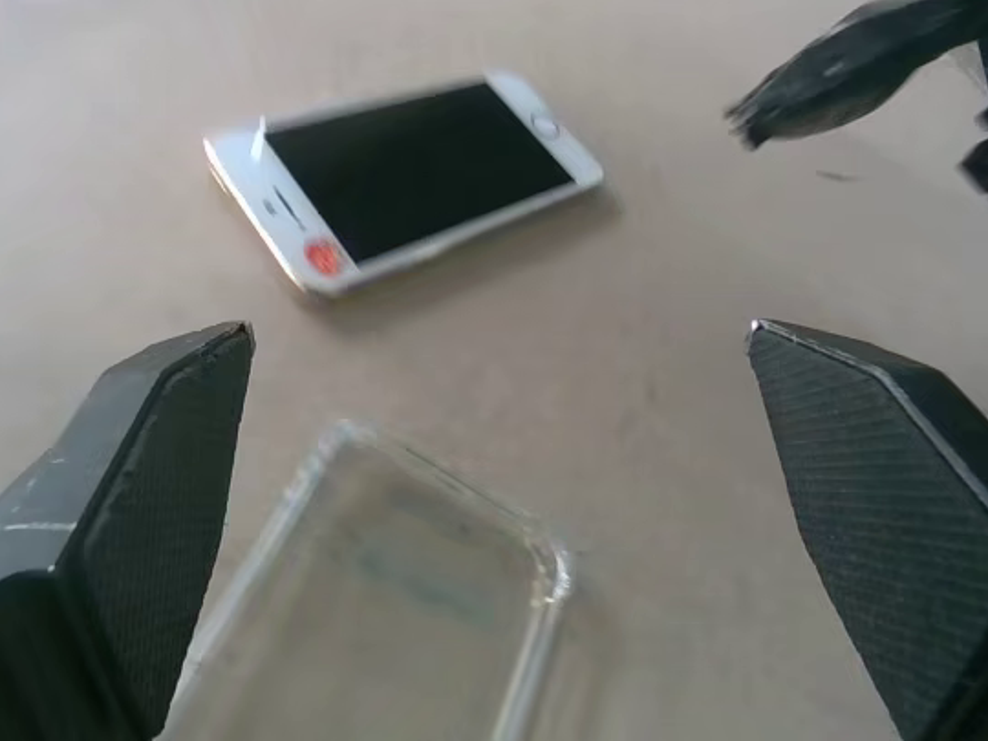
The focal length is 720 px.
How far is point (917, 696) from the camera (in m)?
0.066
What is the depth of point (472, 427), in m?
0.180
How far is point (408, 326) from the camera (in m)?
0.192
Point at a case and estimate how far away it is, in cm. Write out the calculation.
Location: (379, 595)
Endpoints: (236, 572), (540, 702)
Size in pixels = √((540 - 236)² + (702 - 572)²) = 331 px
Physical size ≈ 6.8 cm
Distance = focal length × physical size / size in pixels = 720 × 6.8 / 331 = 14.8 cm
